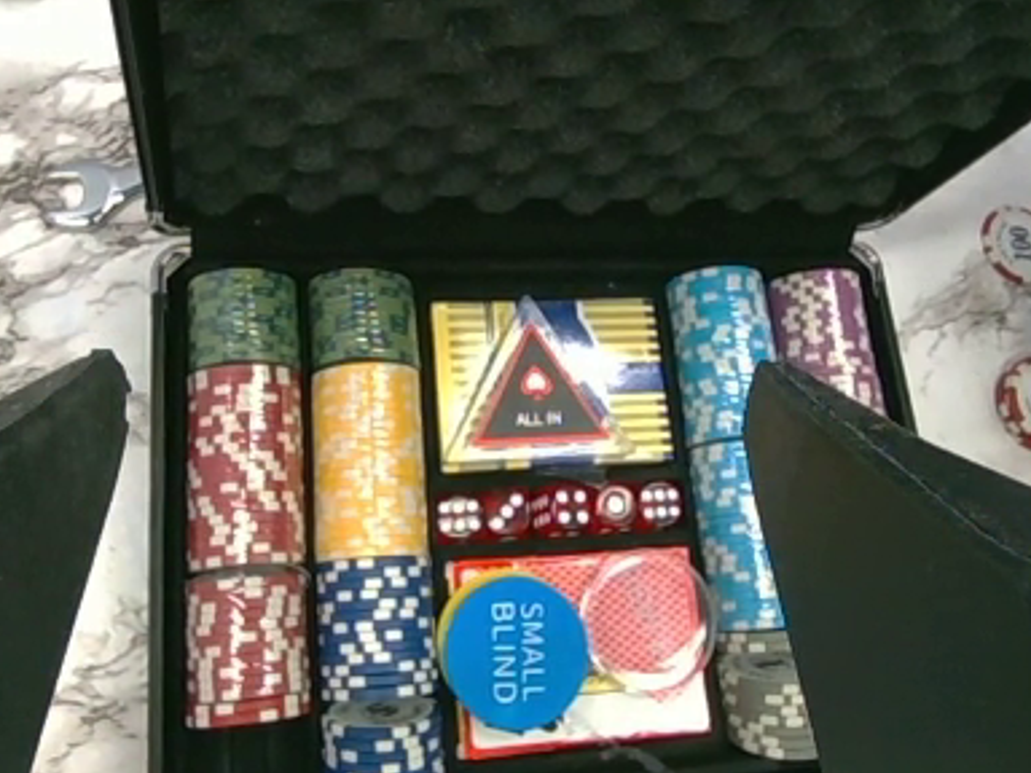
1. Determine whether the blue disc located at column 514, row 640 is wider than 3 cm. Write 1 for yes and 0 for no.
1
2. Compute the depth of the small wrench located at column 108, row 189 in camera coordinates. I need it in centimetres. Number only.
42
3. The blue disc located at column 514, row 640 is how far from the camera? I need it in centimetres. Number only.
36
